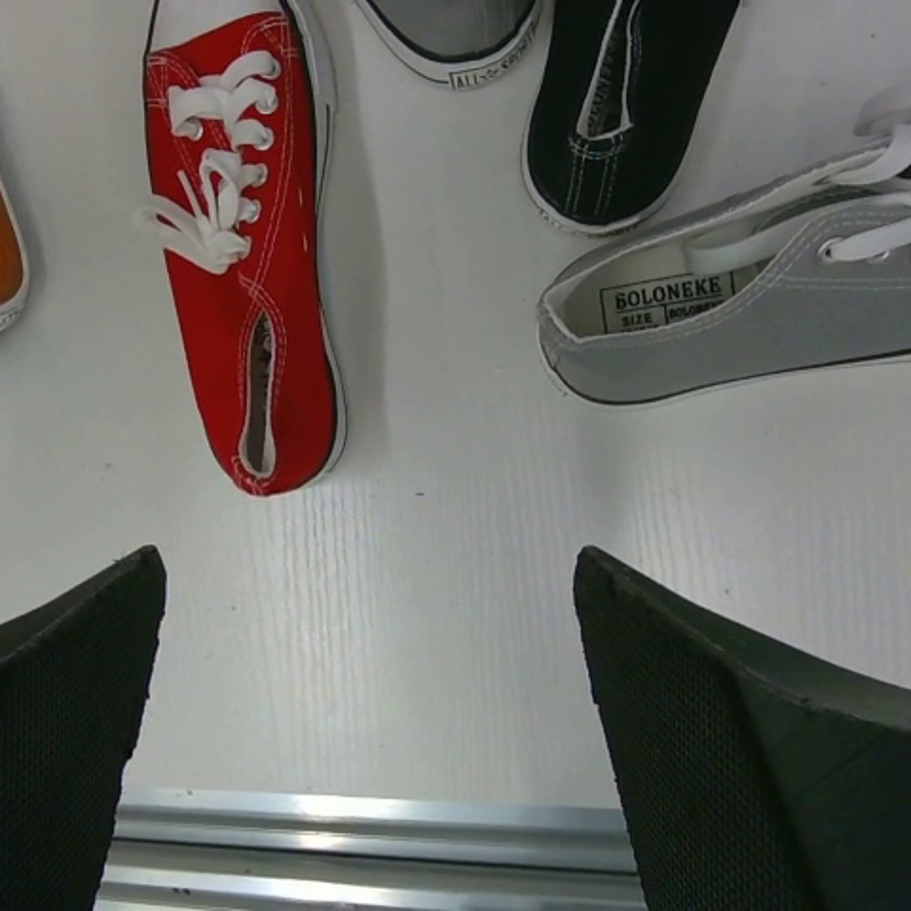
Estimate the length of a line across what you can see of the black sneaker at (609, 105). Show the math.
Actual size ~ 5.9 cm
Opposite edges: (540, 89), (694, 125)
Size in pixels = sqrt((694 - 540)**2 + (125 - 89)**2) = 158 px
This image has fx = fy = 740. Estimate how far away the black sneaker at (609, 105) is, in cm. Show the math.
Depth = focal length * actual size / size in pixels = 740 * 5.9 / 158 = 27.6 cm
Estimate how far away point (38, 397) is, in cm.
39.1
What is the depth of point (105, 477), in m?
0.38
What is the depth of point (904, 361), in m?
0.28
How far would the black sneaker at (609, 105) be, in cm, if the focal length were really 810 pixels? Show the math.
Depth = focal length * actual size / size in pixels = 810 * 5.9 / 158 = 30.2 cm
